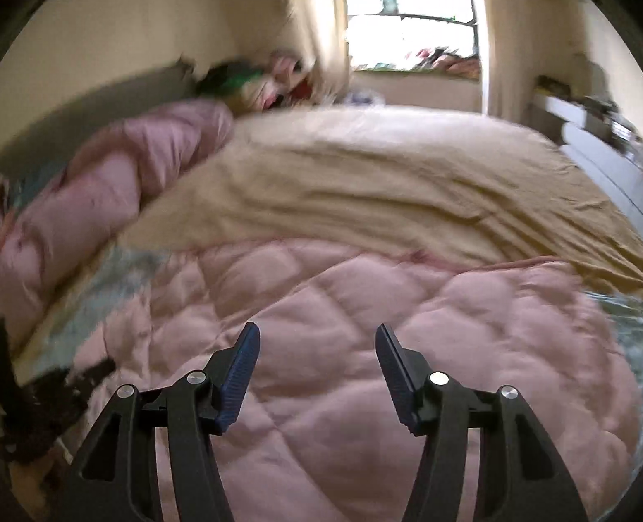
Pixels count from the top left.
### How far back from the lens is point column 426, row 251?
33.2 centimetres

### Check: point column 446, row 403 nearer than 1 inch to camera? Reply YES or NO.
NO

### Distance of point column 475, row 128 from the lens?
79.8 centimetres

